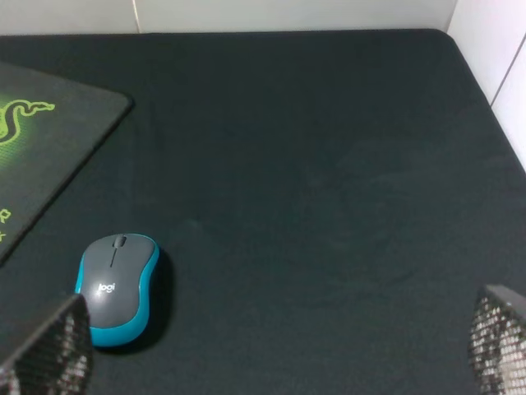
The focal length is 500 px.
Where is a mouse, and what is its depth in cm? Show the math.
Location: (117, 262)
Opposite edges: (104, 347), (123, 234)
Apparent span = √((123 - 104)² + (347 - 234)²) = 115 px
Actual span ≈ 8.7 cm
Depth = focal length × actual span / apparent span = 500 × 8.7 / 115 = 37.8 cm
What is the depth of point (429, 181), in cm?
48.5
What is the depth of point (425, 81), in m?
0.588
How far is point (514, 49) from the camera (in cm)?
52.4
